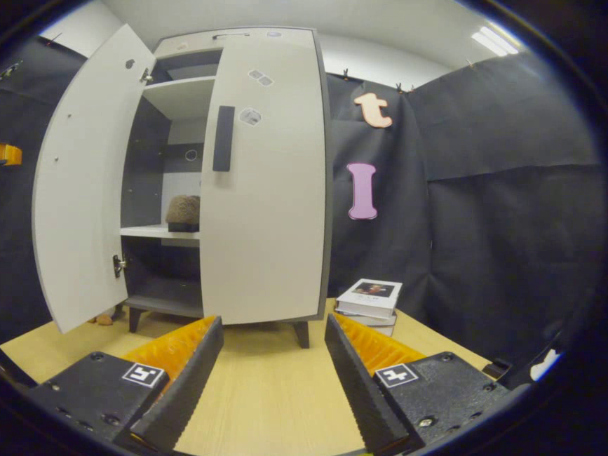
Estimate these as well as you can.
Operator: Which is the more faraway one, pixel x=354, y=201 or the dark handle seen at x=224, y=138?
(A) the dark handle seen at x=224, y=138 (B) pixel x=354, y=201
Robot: (B) pixel x=354, y=201
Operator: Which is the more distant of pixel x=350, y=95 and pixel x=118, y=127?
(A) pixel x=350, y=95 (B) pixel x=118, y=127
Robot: (A) pixel x=350, y=95
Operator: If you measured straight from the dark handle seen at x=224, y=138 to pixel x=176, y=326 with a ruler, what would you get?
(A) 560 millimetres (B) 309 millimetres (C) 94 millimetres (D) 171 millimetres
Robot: (A) 560 millimetres
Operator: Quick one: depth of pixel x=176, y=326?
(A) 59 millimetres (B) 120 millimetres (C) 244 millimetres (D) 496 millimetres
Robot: (D) 496 millimetres
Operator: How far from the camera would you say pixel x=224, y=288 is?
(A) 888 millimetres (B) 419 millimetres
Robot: (B) 419 millimetres
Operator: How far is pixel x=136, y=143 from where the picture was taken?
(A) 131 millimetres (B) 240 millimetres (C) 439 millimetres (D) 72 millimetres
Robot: (C) 439 millimetres
